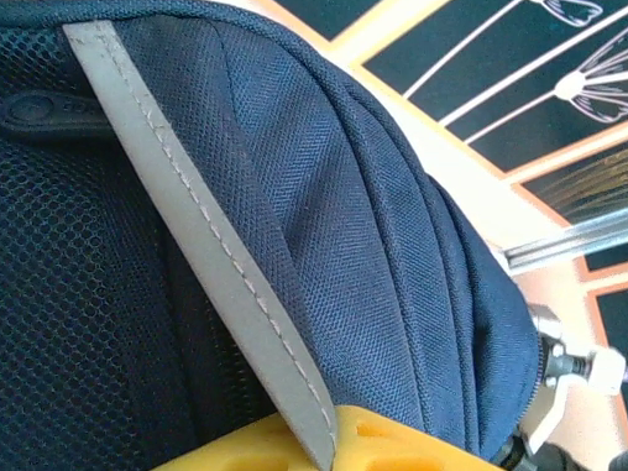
The distance from the camera to the spot at 390,56 is 19.3 in.
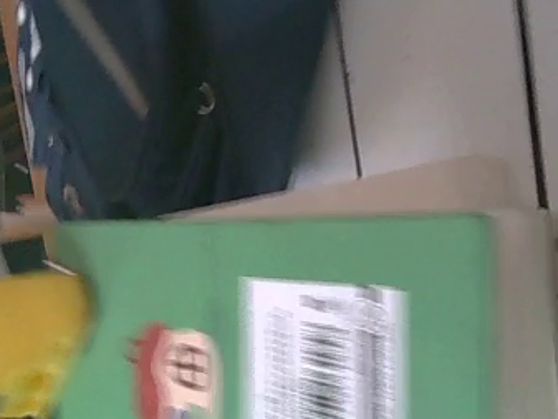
The distance from the camera to the spot at 416,378 is 4.7 in.
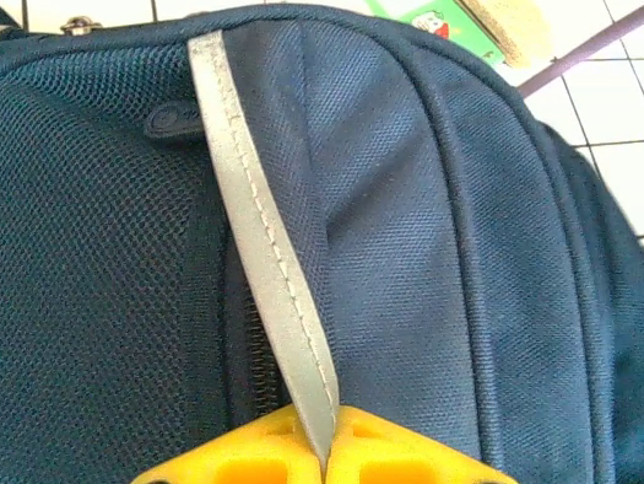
The distance from the camera to the spot at 77,193 is 4.4 in.
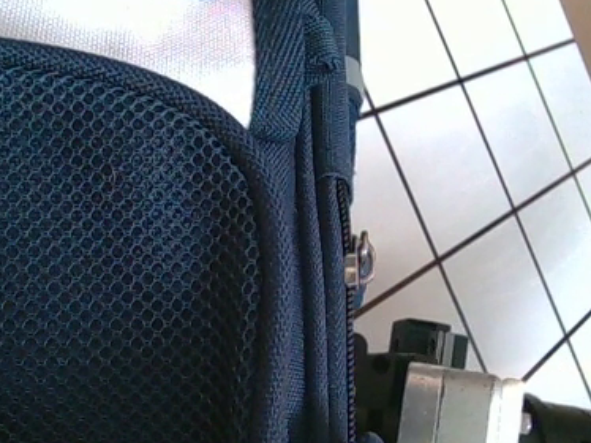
The distance from the camera to the spot at 421,296 is 15.0 in.
